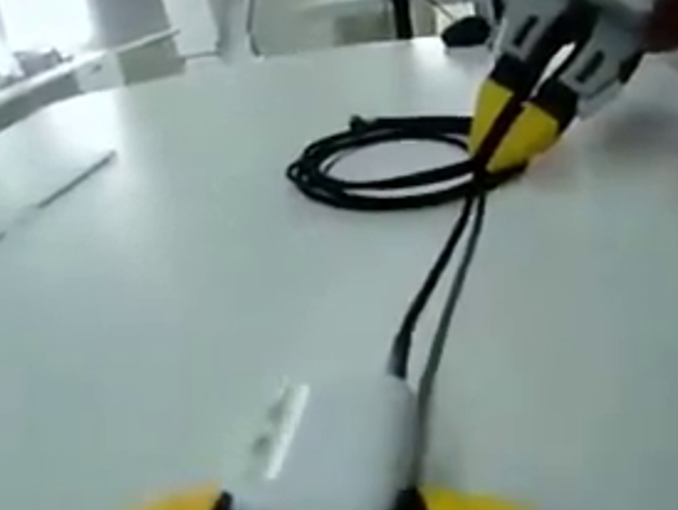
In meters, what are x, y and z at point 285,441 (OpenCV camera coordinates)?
(-0.011, 0.040, 0.108)

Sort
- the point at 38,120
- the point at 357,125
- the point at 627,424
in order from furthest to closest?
the point at 38,120 → the point at 357,125 → the point at 627,424

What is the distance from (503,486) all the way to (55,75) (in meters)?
3.292

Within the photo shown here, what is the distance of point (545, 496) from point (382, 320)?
9.7 centimetres

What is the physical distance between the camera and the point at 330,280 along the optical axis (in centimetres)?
23.3

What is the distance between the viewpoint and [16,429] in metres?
0.176

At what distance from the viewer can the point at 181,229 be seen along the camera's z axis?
0.309 meters

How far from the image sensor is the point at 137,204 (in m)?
0.363

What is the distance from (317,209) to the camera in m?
0.298

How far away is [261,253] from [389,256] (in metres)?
0.068

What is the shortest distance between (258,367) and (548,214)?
6.28 inches

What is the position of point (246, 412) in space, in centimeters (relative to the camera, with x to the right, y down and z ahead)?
(-3.1, 5.4, 17.1)

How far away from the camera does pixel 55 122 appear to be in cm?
81.2

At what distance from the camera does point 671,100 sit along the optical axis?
0.369 m

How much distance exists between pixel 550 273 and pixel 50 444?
211mm

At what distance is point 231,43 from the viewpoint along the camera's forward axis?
9.761ft

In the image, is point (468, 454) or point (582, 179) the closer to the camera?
point (468, 454)

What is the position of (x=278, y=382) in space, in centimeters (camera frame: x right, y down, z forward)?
(-2.1, 4.5, 18.2)

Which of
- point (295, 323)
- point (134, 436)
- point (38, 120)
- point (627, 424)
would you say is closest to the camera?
point (627, 424)

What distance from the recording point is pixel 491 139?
28.5 centimetres

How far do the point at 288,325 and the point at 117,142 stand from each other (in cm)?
44.1

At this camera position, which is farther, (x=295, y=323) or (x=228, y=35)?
(x=228, y=35)

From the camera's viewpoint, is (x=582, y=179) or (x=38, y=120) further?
(x=38, y=120)
